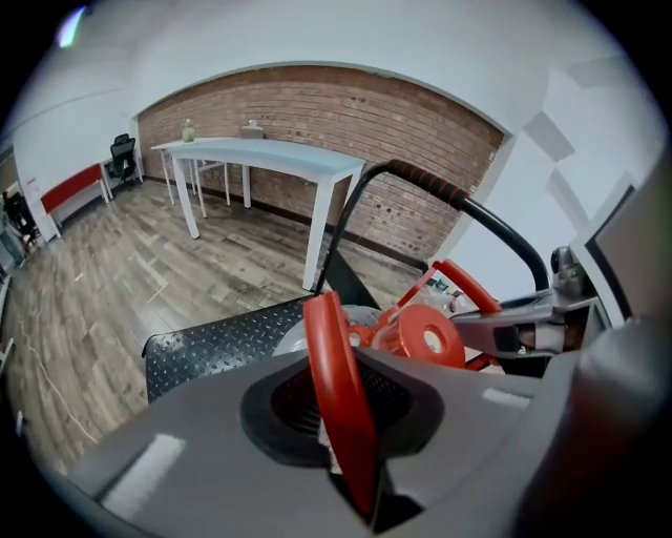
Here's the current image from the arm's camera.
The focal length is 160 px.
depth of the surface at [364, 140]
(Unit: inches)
37.9 inches
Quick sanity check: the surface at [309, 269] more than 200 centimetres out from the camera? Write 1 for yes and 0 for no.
0
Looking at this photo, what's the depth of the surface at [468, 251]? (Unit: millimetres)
995 millimetres
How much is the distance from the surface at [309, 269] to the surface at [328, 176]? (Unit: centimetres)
50.1 centimetres
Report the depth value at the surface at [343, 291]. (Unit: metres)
0.498 metres
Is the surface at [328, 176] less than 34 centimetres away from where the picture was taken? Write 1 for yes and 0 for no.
0
